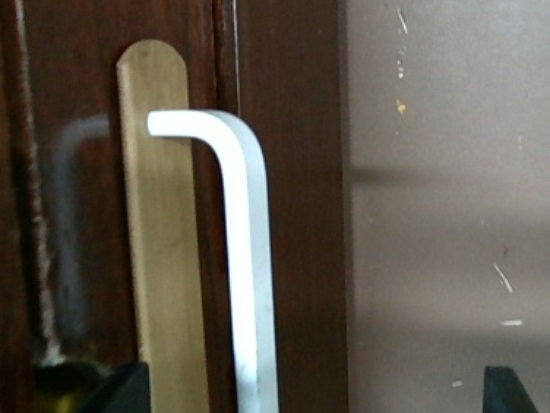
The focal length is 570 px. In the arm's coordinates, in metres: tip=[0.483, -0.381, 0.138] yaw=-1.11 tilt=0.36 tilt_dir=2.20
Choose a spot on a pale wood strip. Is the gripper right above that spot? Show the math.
Pale wood strip: at (167, 248)
Where the gripper would land: (431, 242)
Offset right in the picture ≈ -0.046 m
Offset up in the picture ≈ 0.037 m
Picture right, in the arm's axes = (cos(yaw), sin(yaw)) = (cos(-1.11), sin(-1.11)) = (0.445, -0.896)
Picture up, in the arm's axes = (-sin(yaw), cos(yaw)) = (0.896, 0.445)
Move = offset right · picture right + offset up · picture up = -0.046 · (0.445, -0.896) + 0.037 · (0.896, 0.445) = (0.013, 0.058) m
Target = tip + move = (0.483, -0.381) + (0.013, 0.058) = (0.496, -0.323) m
Distance to move = √(0.013² + 0.058²) = 0.059 m
Lined up (within 0.02 m)? 0.059 ≥ 0.02, so no
